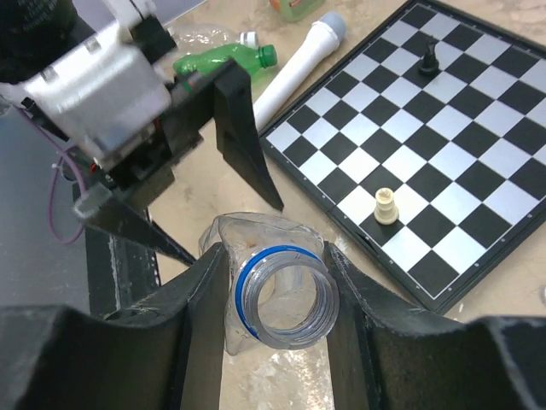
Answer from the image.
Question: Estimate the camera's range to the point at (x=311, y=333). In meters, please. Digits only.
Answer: 0.114

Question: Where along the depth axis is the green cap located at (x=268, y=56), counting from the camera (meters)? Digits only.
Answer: 0.494

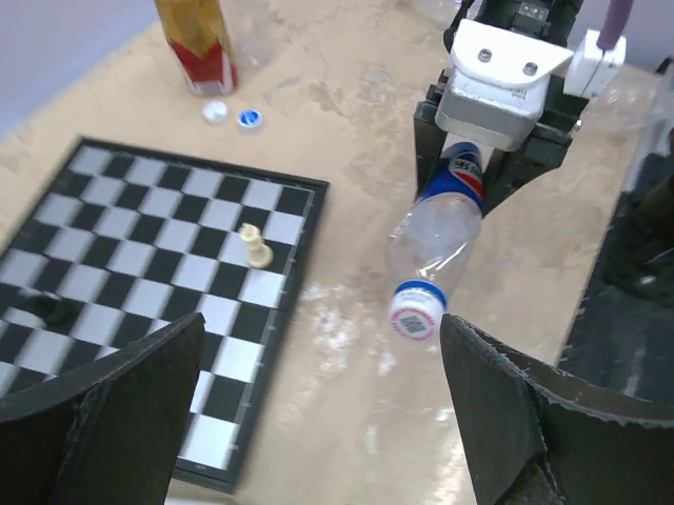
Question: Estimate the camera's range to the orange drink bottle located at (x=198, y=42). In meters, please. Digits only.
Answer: 0.486

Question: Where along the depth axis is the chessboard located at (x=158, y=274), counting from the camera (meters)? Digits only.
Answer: 0.411

